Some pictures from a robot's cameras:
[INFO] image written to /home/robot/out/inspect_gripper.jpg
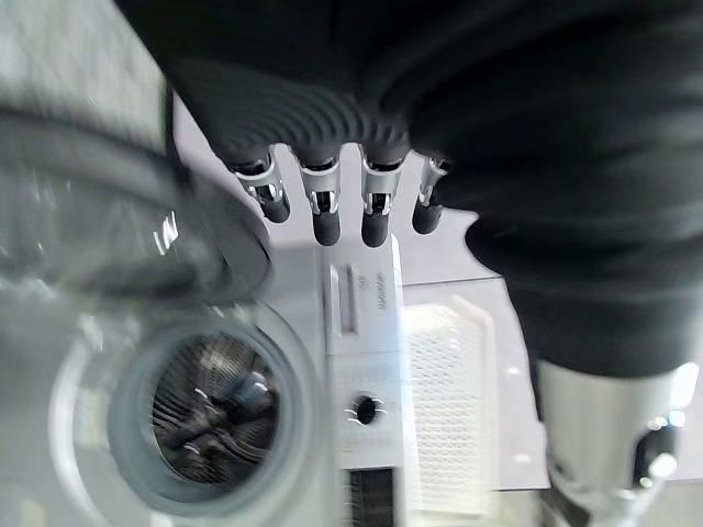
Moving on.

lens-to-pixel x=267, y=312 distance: 55 centimeters
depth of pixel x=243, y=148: 9 centimeters
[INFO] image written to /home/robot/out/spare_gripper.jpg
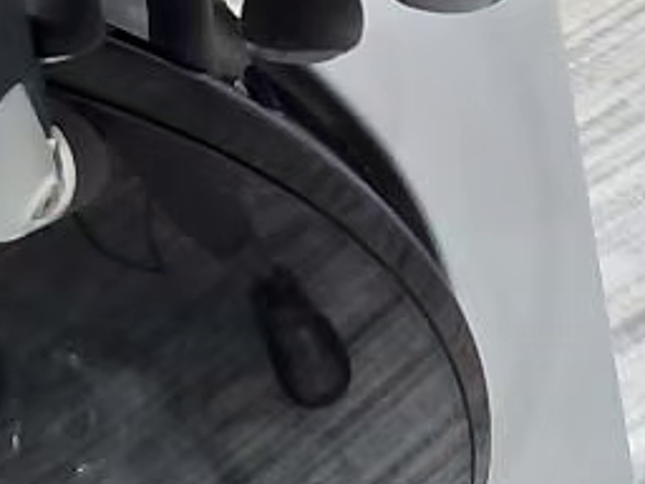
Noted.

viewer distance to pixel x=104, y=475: 19 centimeters
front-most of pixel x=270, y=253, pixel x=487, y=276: Pixel x=270, y=253
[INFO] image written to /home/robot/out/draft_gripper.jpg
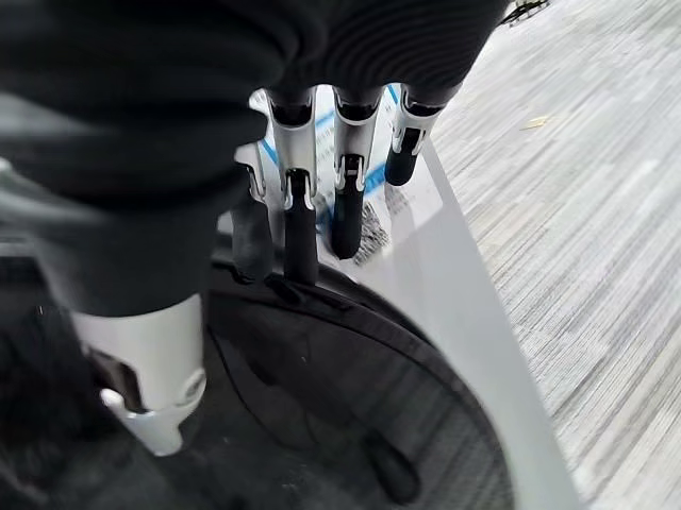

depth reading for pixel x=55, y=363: 12 centimeters
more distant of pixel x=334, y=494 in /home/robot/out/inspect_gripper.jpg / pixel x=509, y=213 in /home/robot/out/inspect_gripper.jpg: Pixel x=334, y=494 in /home/robot/out/inspect_gripper.jpg
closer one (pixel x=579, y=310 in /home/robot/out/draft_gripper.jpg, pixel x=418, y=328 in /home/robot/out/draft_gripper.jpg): Pixel x=418, y=328 in /home/robot/out/draft_gripper.jpg
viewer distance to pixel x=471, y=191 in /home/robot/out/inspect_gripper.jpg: 7 centimeters
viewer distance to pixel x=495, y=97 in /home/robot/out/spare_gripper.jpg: 20 centimeters
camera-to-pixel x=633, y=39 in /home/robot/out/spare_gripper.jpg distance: 74 centimeters
